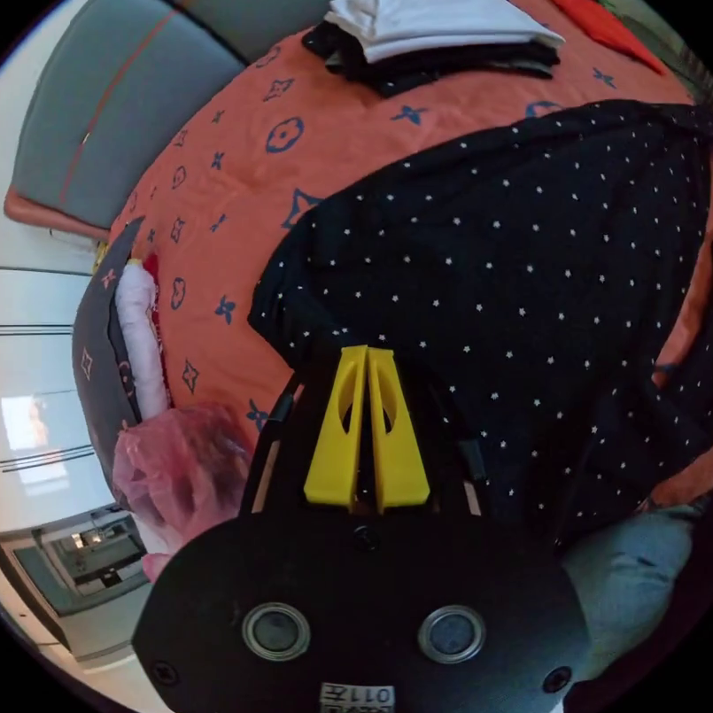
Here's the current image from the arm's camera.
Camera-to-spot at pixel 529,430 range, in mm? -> 176
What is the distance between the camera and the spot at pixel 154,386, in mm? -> 397
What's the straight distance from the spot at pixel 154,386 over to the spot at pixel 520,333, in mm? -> 582
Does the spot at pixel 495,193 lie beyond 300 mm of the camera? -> No
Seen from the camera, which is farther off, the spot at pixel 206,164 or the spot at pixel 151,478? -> spot at pixel 206,164
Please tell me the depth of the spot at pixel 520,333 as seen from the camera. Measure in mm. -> 169
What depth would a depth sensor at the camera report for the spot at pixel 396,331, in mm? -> 202
